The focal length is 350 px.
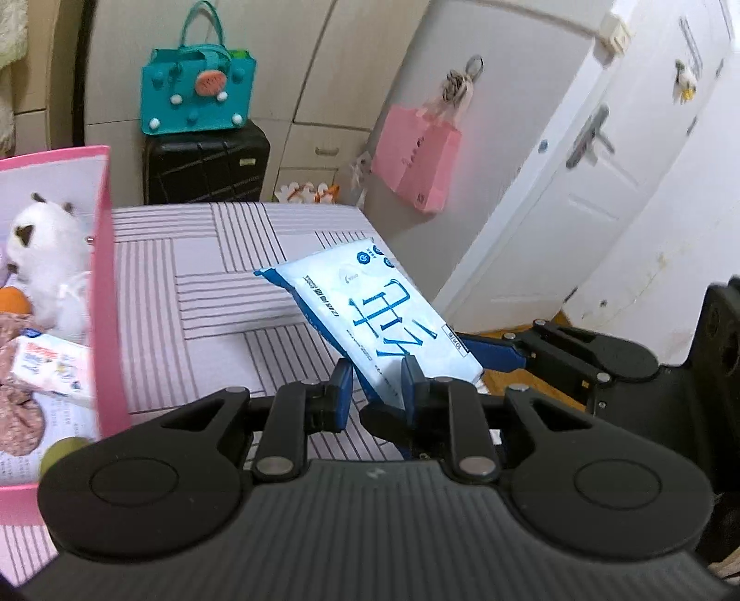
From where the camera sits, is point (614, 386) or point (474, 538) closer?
point (474, 538)

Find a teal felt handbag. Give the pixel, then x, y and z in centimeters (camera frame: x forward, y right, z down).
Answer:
[199, 93], at (63.0, -39.9, -44.8)

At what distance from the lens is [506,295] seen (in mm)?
1261

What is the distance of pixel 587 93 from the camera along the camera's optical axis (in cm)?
62.7

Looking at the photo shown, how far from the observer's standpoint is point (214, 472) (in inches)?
2.10

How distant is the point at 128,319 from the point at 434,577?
29.9 centimetres

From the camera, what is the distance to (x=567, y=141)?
736 millimetres

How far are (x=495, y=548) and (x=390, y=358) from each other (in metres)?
0.127

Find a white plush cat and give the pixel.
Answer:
(46, 250)

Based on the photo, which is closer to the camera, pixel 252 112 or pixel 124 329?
pixel 124 329

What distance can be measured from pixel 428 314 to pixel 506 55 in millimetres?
908

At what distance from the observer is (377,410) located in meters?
0.142

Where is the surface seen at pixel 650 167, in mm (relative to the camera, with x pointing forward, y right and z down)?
(984, 1125, -484)

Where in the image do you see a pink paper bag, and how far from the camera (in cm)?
(416, 157), 97.2 cm

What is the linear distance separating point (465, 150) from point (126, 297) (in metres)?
0.891

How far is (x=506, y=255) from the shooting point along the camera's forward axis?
1.037m

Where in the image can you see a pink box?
(105,277)

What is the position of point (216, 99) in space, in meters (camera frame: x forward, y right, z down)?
(0.688, -0.378, -0.457)

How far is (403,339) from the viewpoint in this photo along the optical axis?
0.174 m

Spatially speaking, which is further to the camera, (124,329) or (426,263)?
(426,263)

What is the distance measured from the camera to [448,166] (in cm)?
90.3

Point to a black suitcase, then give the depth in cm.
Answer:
[206,161], 75.0 cm
